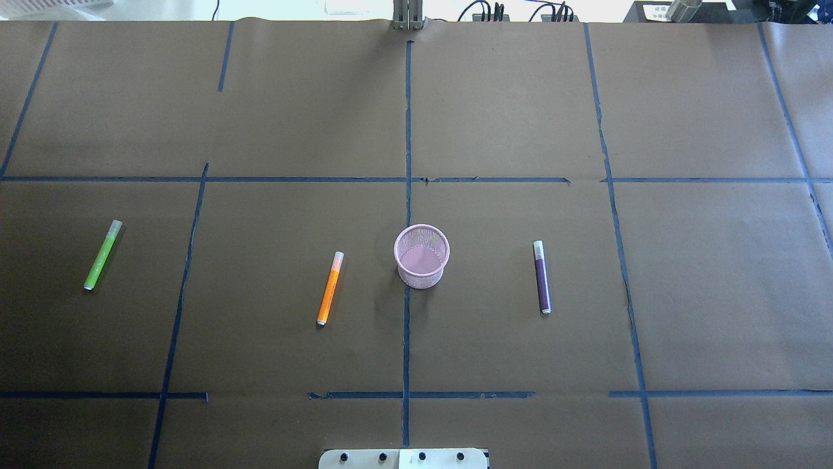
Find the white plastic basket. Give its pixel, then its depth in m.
(26, 6), 1.129 m
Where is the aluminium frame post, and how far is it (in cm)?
(408, 14), 98.8 cm
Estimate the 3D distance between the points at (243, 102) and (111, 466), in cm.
69.3
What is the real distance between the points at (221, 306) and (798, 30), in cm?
137.9
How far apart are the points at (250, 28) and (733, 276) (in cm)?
110.6
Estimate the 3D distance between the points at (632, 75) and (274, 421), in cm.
98.5
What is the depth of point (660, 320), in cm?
80.5
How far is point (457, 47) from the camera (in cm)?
101.9
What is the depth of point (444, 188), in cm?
89.8
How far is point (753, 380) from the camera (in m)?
0.771
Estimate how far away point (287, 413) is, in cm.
74.2
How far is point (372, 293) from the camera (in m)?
0.818
